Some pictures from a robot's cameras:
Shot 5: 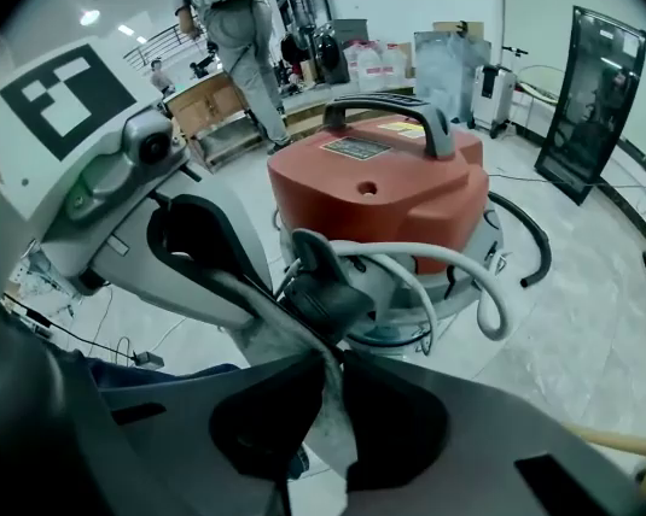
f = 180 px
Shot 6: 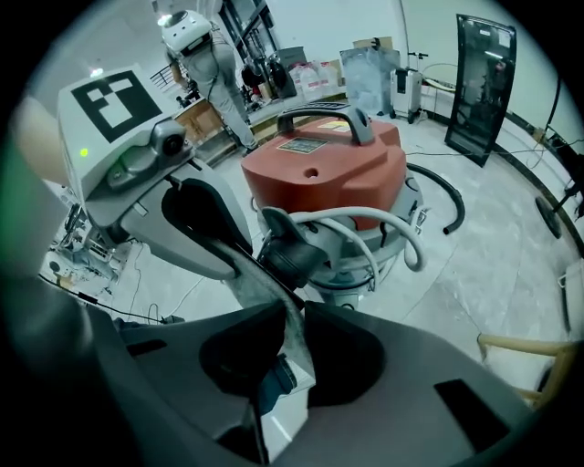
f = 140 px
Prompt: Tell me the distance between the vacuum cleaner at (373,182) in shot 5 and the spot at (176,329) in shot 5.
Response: 87.4 cm

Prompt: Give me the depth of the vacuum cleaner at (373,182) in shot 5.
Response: Estimated at 11.0 cm.

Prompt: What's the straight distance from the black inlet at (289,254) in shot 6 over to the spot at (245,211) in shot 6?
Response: Around 81.2 cm, point to point.

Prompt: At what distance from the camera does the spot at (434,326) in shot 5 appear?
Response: Around 13.6 cm.

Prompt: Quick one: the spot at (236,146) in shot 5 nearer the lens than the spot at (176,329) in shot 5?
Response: No

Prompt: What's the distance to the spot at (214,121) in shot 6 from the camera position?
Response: Somewhere near 110.6 cm.

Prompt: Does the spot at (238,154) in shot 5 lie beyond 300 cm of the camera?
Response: No

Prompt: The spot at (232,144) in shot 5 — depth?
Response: Looks like 150.1 cm.

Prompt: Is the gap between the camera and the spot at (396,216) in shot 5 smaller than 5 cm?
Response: No

